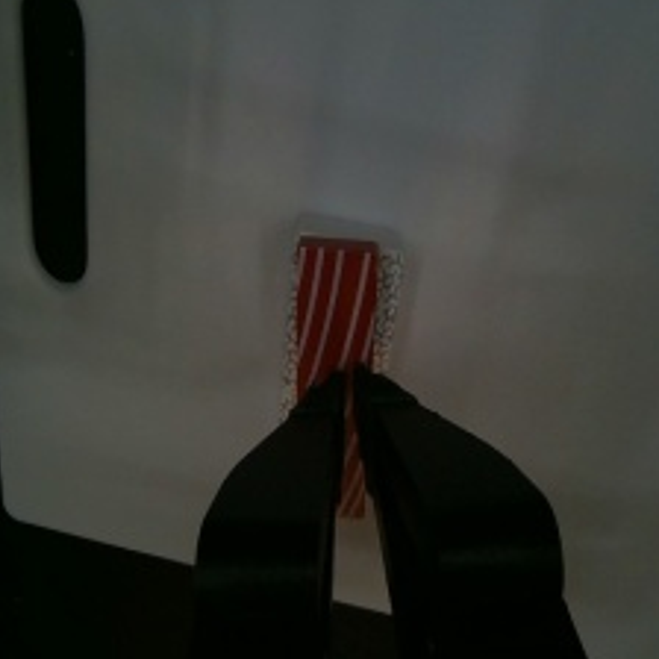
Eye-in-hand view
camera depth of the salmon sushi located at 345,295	0.15 m
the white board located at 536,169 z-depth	0.17 m
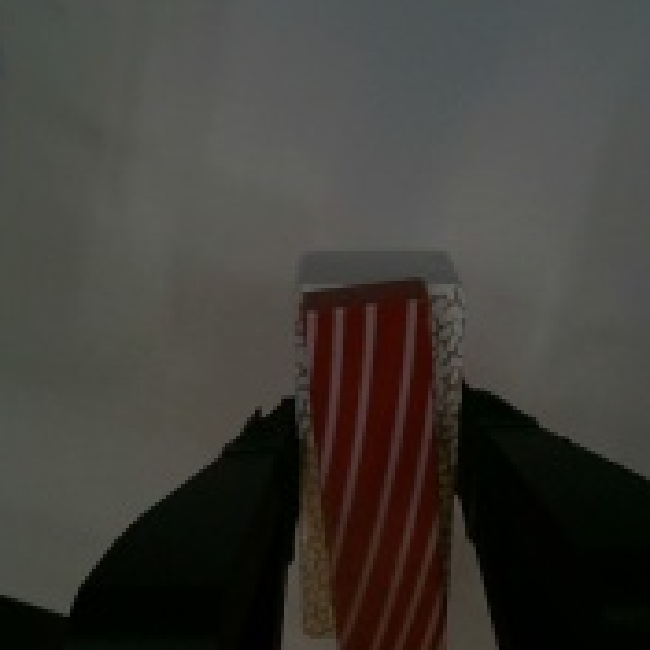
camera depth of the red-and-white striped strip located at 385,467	0.12 m
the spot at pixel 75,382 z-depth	0.25 m
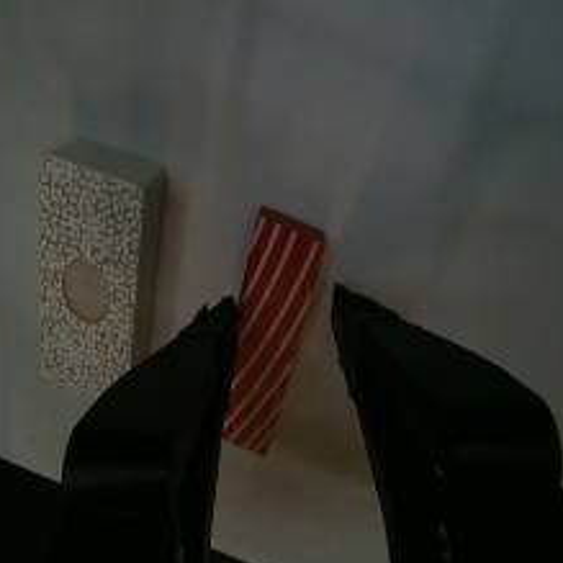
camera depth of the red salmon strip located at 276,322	0.15 m
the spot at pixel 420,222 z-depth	0.15 m
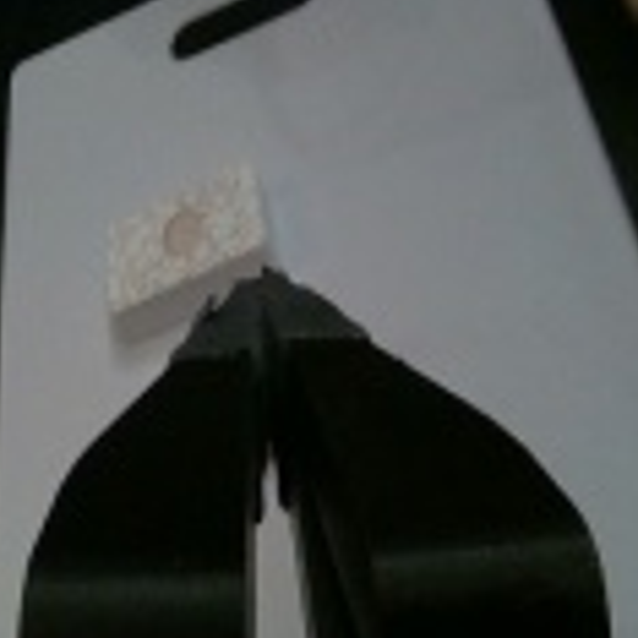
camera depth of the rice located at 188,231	0.37 m
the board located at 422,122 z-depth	0.39 m
